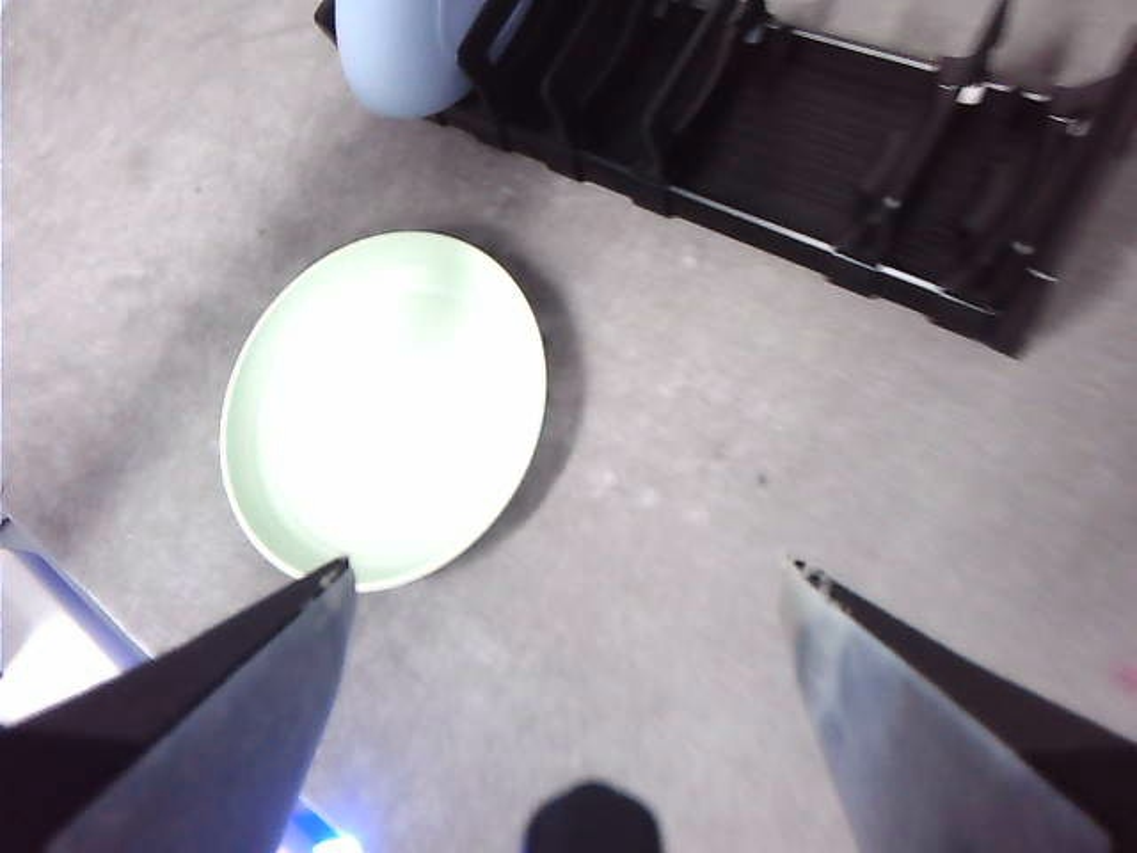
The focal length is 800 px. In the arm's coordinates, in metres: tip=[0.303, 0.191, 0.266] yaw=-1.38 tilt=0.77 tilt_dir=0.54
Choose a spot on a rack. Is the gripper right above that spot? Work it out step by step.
Rack: at (798, 144)
Where the gripper would land: (752, 661)
Error right in the picture ≈ 0.041 m
Error up in the picture ≈ 0.251 m
Picture right, in the arm's axes = (cos(yaw), sin(yaw)) = (cos(-1.38), sin(-1.38)) = (0.190, -0.982)
Picture up, in the arm's axes = (-sin(yaw), cos(yaw)) = (0.982, 0.190)
Move = error right × picture right + error up × picture up = 0.041 × (0.190, -0.982) + 0.251 × (0.982, 0.190) = (0.254, 0.007) m
Target = tip + move = (0.303, 0.191) + (0.254, 0.007) = (0.557, 0.198) m
Distance to move = √(0.254² + 0.007²) = 0.254 m
Lined up (within 0.02 m)? 0.254 ≥ 0.02, so no
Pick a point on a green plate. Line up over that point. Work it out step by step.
Green plate: at (382, 402)
Where the gripper would land: (752, 661)
Error right in the picture ≈ -0.199 m
Error up in the picture ≈ 0.144 m
Picture right, in the arm's axes = (cos(yaw), sin(yaw)) = (cos(-1.38), sin(-1.38)) = (0.190, -0.982)
Picture up, in the arm's axes = (-sin(yaw), cos(yaw)) = (0.982, 0.190)
Move = error right × picture right + error up × picture up = -0.199 × (0.190, -0.982) + 0.144 × (0.982, 0.190) = (0.104, 0.223) m
Target = tip + move = (0.303, 0.191) + (0.104, 0.223) = (0.407, 0.414) m
Distance to move = √(0.104² + 0.223²) = 0.246 m
Lined up already (within 0.02 m)? 0.246 ≥ 0.02, so no
